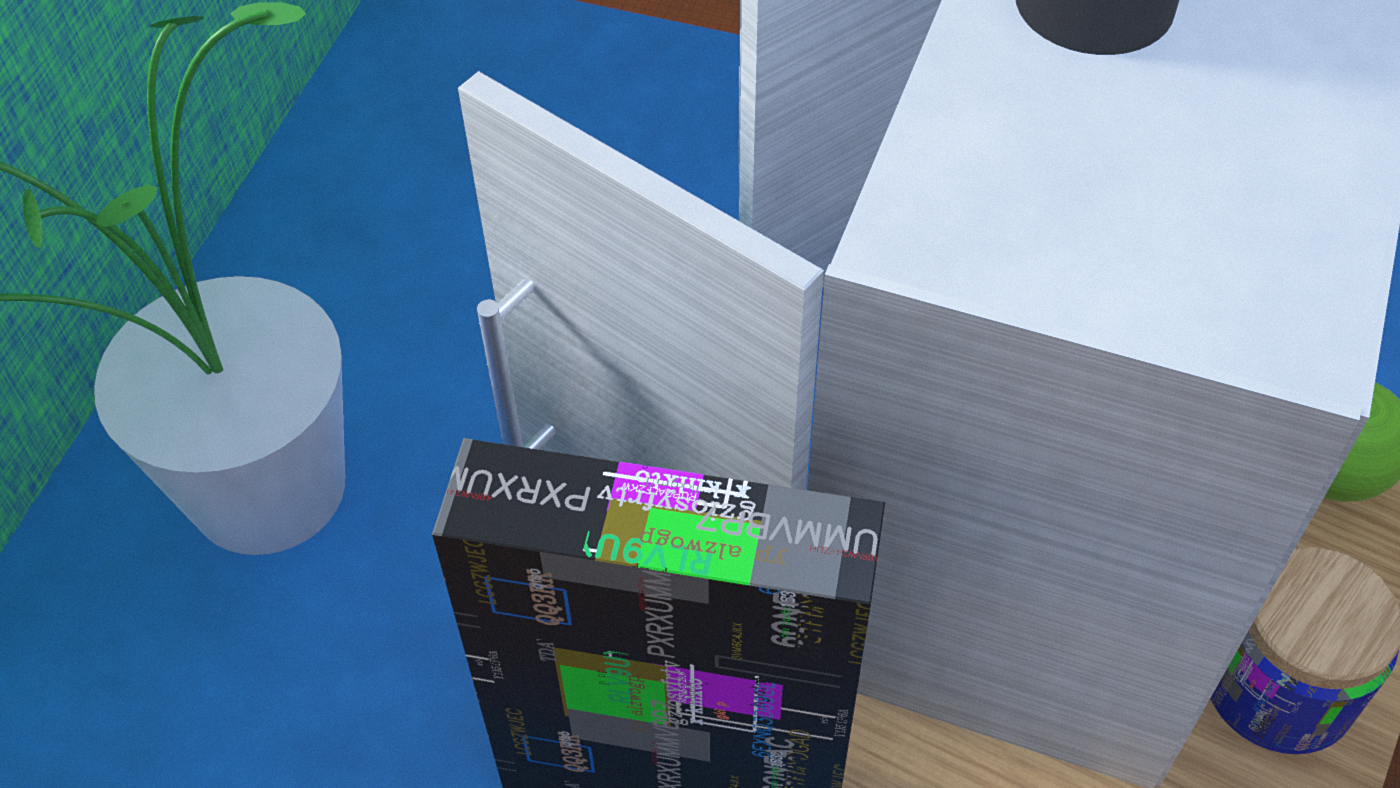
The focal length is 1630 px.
From the camera, how far is the jar @ (1311, 654)? Use millimetres. Number only.
875
Determine the distance from pixel (1289, 284) to pixel (1329, 540). Use millimetres. Number only.
413
In the actual world, pixel (65, 409) is how far from the box @ (656, 620)? Use millimetres. Number only.
526
